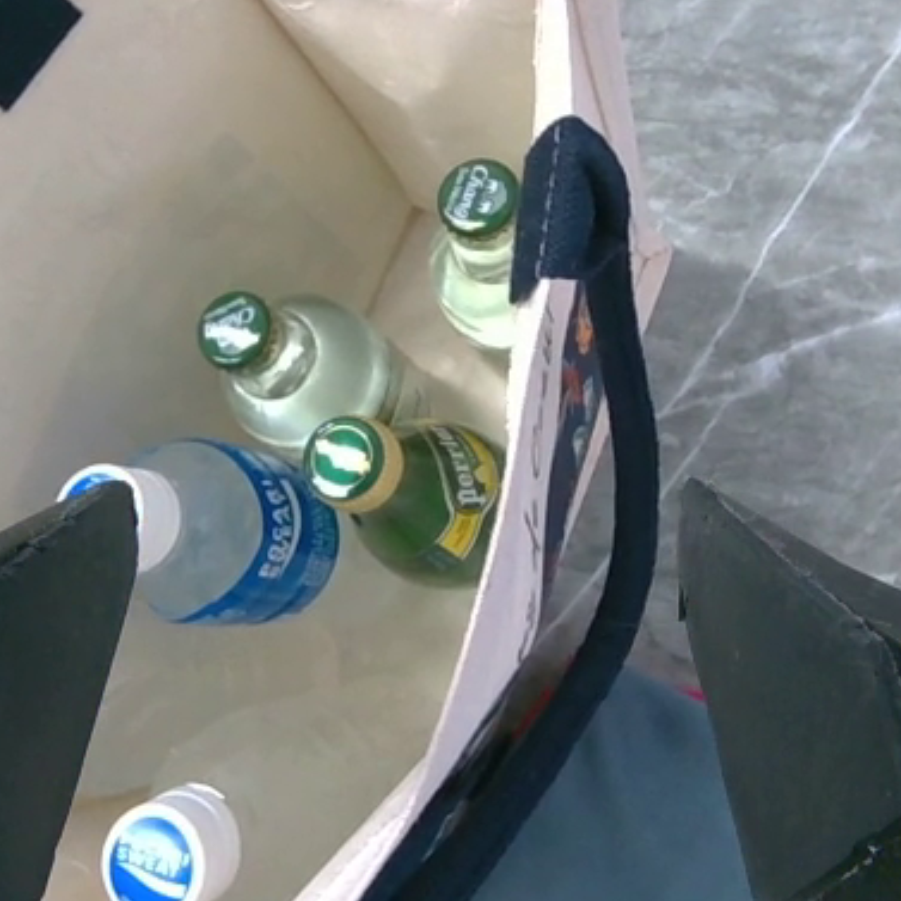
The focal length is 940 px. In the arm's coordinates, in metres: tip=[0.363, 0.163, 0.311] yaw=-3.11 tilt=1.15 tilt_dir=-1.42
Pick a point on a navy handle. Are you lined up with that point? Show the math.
Navy handle: at (572, 228)
Going straight down, the gripper lands at: (520, 557)
Error right in the image ≈ 0.024 m
Error up in the image ≈ 0.062 m
Image right, in the arm's axes = (cos(yaw), sin(yaw)) = (cos(-3.11), sin(-3.11)) = (-1.000, -0.032)
Image up, in the arm's axes = (-sin(yaw), cos(yaw)) = (0.032, -1.000)
Move = error right · image right + error up · image up = 0.024 · (-1.000, -0.032) + 0.062 · (0.032, -1.000) = (-0.022, -0.063) m
Goal = tip + move = (0.363, 0.163) + (-0.022, -0.063) = (0.341, 0.100) m
Length of the move = √((-0.022)² + (-0.063)²) = 0.067 m
Lined up (within 0.02 m)? 0.067 ≥ 0.02, so no
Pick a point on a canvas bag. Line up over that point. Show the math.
Canvas bag: at (228, 65)
Going straight down, the gripper lands at: (520, 557)
Error right in the image ≈ -0.104 m
Error up in the image ≈ 0.174 m
Image right, in the arm's axes = (cos(yaw), sin(yaw)) = (cos(-3.11), sin(-3.11)) = (-1.000, -0.032)
Image up, in the arm's axes = (-sin(yaw), cos(yaw)) = (0.032, -1.000)
Move = error right · image right + error up · image up = -0.104 · (-1.000, -0.032) + 0.174 · (0.032, -1.000) = (0.110, -0.171) m
Goal = tip + move = (0.363, 0.163) + (0.110, -0.171) = (0.473, -0.008) m
Length of the move = √(0.110² + (-0.171)²) = 0.203 m
Lined up before the move (within 0.02 m)? 0.203 ≥ 0.02, so no
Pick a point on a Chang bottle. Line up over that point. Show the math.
Chang bottle: at (302, 359)
Going straight down, the gripper lands at: (520, 557)
Error right in the image ≈ -0.085 m
Error up in the image ≈ 0.074 m
Image right, in the arm's axes = (cos(yaw), sin(yaw)) = (cos(-3.11), sin(-3.11)) = (-1.000, -0.032)
Image up, in the arm's axes = (-sin(yaw), cos(yaw)) = (0.032, -1.000)
Move = error right · image right + error up · image up = -0.085 · (-1.000, -0.032) + 0.074 · (0.032, -1.000) = (0.087, -0.071) m
Goal = tip + move = (0.363, 0.163) + (0.087, -0.071) = (0.450, 0.092) m
Length of the move = √(0.087² + (-0.071)²) = 0.112 m
Lined up before the move (within 0.02 m)? 0.112 ≥ 0.02, so no
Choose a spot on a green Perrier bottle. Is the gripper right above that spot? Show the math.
Green Perrier bottle: at (428, 507)
Going straight down, the gripper lands at: (520, 557)
Error right in the image ≈ -0.042 m
Error up in the image ≈ 0.022 m
Image right, in the arm's axes = (cos(yaw), sin(yaw)) = (cos(-3.11), sin(-3.11)) = (-1.000, -0.032)
Image up, in the arm's axes = (-sin(yaw), cos(yaw)) = (0.032, -1.000)
Move = error right · image right + error up · image up = -0.042 · (-1.000, -0.032) + 0.022 · (0.032, -1.000) = (0.043, -0.021) m
Goal = tip + move = (0.363, 0.163) + (0.043, -0.021) = (0.406, 0.142) m
Length of the move = √(0.043² + (-0.021)²) = 0.048 m
Lined up (within 0.02 m)? 0.048 ≥ 0.02, so no
